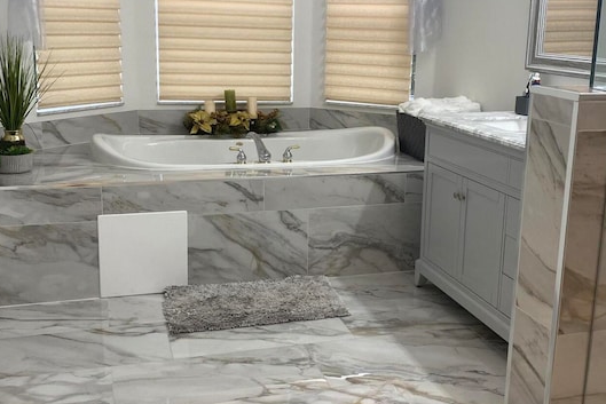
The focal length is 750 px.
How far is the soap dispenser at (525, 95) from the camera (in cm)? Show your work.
Edges: (535, 72), (518, 115)
Real size ≈ 21.4 cm
Apparent size = sqrt((535 - 518)^2 + (115 - 72)^2) = 46 px
Depth = focal length * real size / apparent size = 750 * 21.4 / 46 = 348.9 cm
